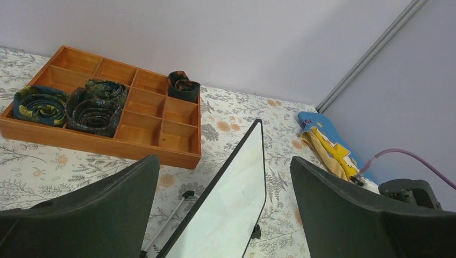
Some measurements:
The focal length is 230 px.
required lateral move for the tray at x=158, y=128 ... left
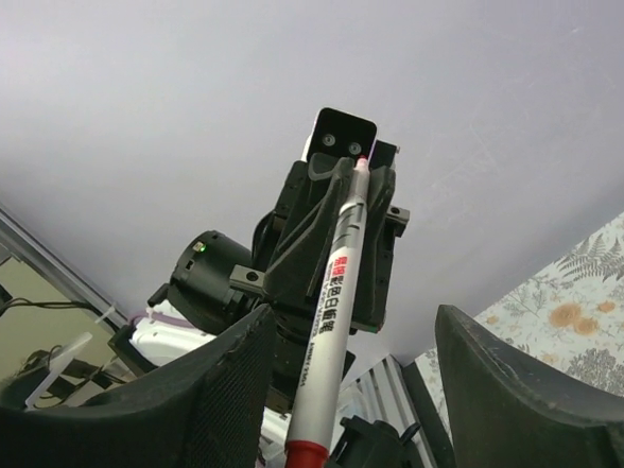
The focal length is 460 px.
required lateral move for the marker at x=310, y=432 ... left
